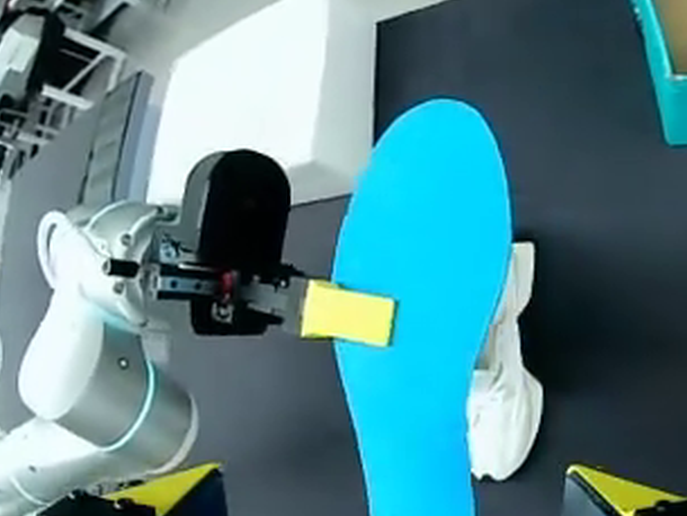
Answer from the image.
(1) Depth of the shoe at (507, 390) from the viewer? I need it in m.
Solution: ~0.441 meters
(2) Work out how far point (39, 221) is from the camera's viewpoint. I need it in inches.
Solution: ~62.6 inches
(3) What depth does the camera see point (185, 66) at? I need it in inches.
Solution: ~31.7 inches
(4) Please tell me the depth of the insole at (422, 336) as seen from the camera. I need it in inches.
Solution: ~8.1 inches
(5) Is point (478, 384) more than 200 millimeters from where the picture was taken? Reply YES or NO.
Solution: YES
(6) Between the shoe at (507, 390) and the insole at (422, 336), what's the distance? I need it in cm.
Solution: ~28.6 centimeters
